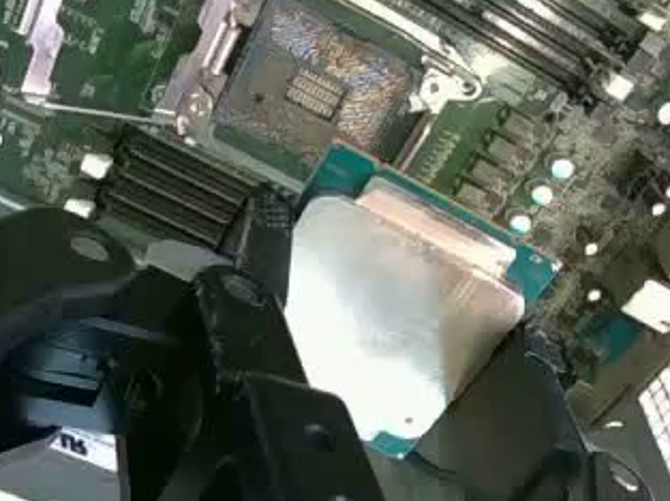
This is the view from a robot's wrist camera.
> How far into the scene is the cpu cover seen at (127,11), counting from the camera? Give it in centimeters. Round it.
30
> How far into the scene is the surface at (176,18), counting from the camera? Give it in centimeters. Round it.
30
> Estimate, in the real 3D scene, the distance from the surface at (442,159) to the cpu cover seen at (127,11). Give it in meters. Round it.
0.12
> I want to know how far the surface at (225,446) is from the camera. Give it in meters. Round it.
0.09
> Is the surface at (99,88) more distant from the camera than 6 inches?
Yes.
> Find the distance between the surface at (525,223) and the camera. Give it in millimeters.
328
